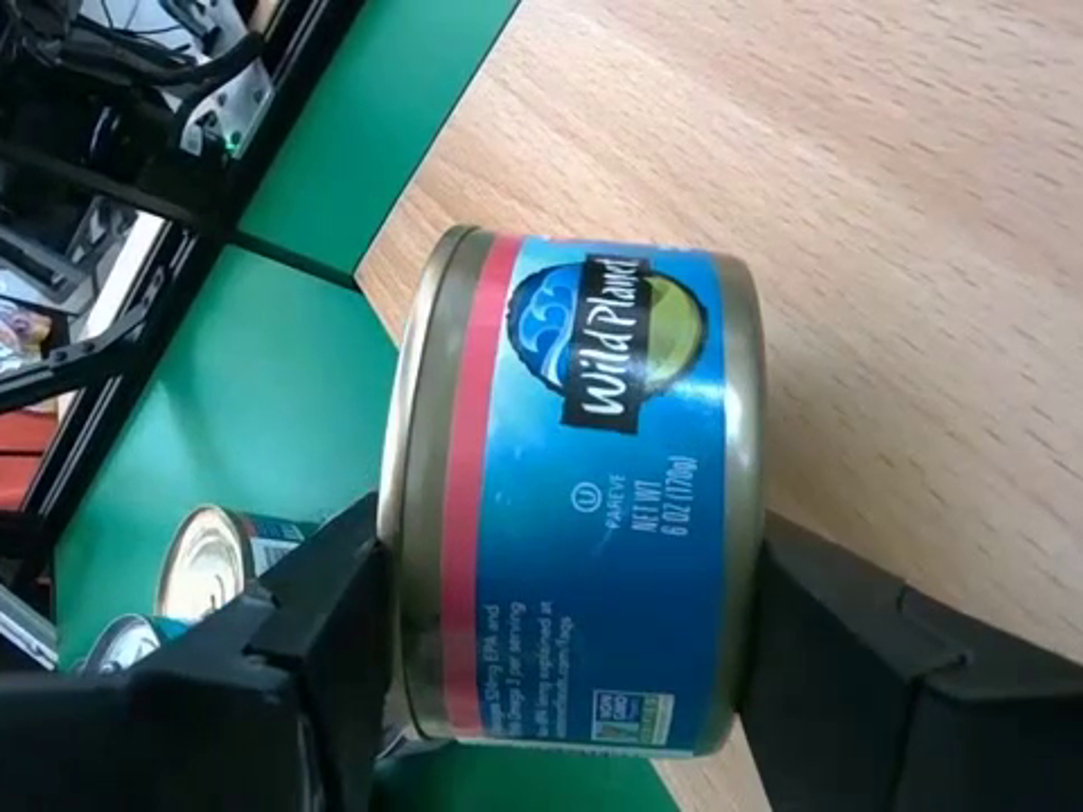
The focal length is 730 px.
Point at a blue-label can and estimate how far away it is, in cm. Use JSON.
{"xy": [578, 519], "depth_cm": 8.2}
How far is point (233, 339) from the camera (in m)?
0.434
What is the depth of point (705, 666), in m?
0.084
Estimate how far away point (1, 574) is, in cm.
62.7
